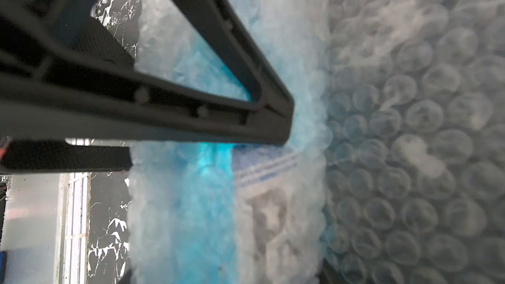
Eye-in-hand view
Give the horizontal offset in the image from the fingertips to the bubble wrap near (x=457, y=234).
Estimate: 0.067 m right.
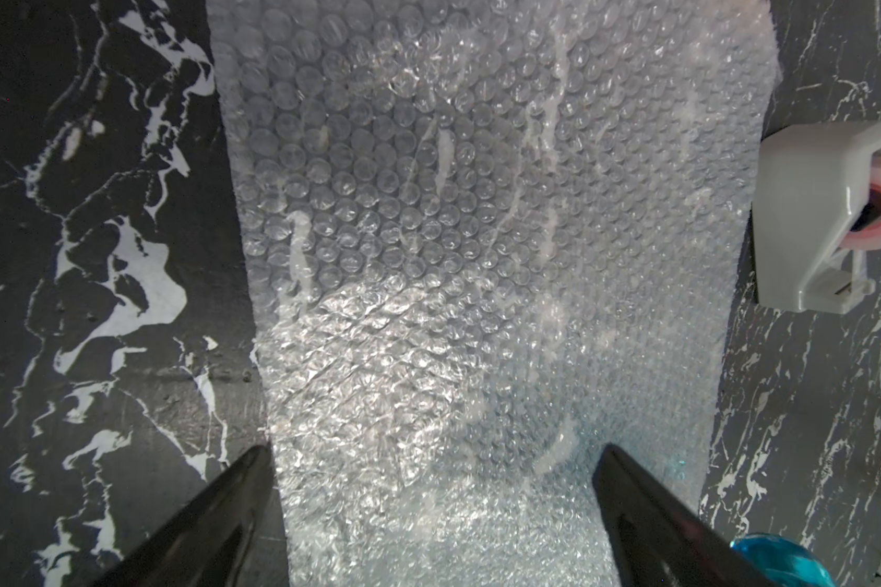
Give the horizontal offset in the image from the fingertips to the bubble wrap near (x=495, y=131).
Estimate: 0.028 m right.
